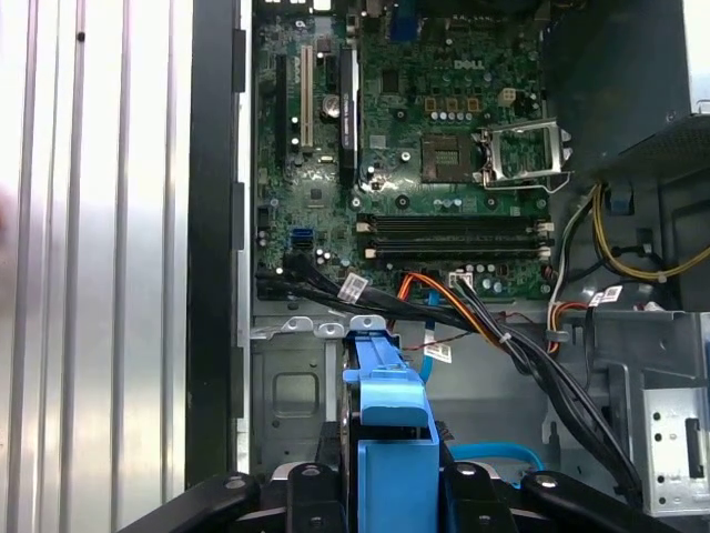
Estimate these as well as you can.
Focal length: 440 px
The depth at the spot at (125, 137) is 0.375 meters.
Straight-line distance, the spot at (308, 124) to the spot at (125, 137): 0.162 meters.
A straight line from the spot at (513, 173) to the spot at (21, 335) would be 0.429 meters long.
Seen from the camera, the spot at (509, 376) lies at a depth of 0.377 meters.
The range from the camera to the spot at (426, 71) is 0.376 meters.
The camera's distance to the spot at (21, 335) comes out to 0.356 meters.
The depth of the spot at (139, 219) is 0.369 meters.
